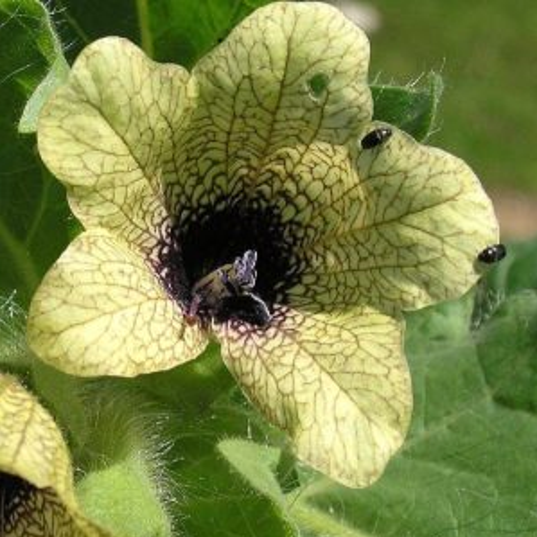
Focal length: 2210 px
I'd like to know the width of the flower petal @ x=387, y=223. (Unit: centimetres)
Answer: 1.1 cm
